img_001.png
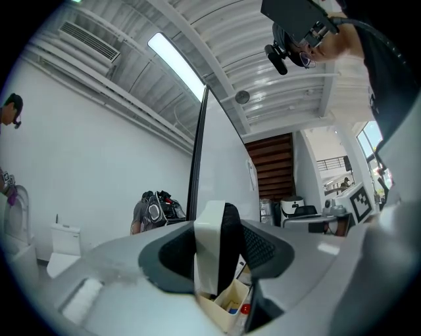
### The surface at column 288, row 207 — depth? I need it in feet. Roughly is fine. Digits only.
6

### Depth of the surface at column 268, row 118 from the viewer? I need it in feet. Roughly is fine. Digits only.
5

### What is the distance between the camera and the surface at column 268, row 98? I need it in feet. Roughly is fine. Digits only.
4

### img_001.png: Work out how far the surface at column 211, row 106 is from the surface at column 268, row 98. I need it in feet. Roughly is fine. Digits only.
5

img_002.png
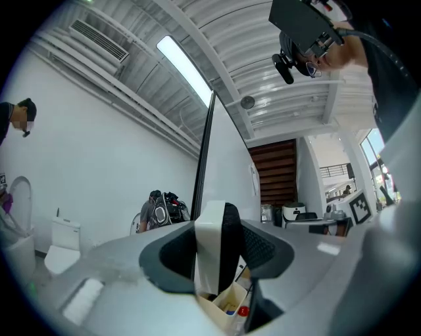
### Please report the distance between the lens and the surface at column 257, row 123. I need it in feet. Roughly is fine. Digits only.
6

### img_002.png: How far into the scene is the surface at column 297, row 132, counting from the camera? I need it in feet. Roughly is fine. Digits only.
5

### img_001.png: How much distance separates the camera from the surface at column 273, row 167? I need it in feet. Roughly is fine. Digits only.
8

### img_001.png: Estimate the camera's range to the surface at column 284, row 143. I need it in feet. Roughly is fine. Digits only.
7

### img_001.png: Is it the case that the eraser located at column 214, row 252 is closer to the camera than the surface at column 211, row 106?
yes

